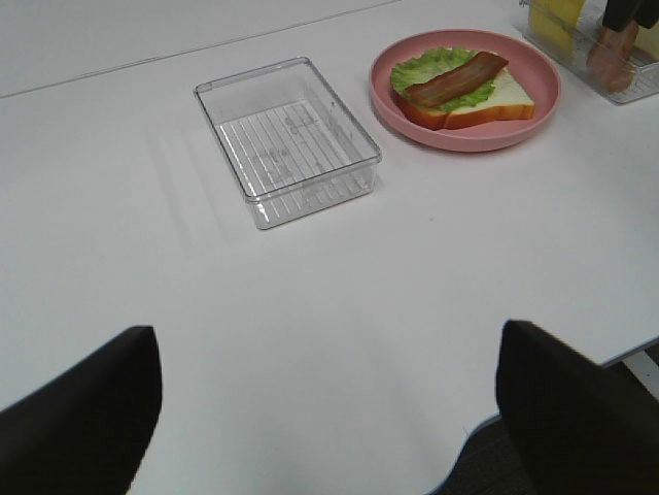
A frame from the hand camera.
[INFO] depth of the plate: 22.6 inches
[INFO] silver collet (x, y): Not in this picture
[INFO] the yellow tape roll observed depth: Not visible
